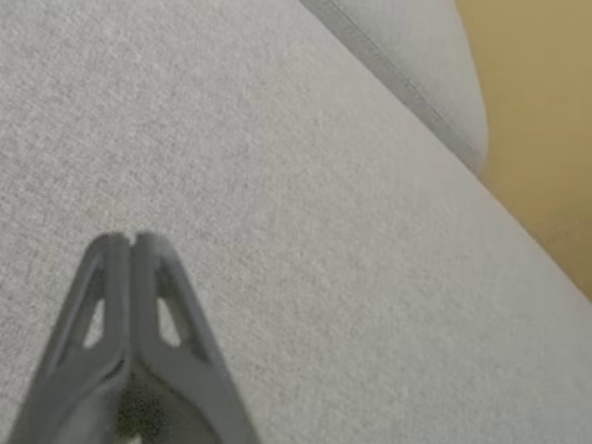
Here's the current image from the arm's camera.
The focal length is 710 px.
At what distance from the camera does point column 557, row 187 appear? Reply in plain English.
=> I'd estimate 80.4 cm.
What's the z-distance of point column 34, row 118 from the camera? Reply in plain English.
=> It's about 19.4 cm away.
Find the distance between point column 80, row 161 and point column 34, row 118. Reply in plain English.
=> 1.9 cm or so.
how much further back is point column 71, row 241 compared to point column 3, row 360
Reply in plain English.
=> 3.0 cm more distance.
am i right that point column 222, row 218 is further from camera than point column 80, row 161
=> yes
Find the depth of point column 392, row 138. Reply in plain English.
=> About 42.3 cm.
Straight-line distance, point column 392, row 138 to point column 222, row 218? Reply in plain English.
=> Around 20.1 cm.
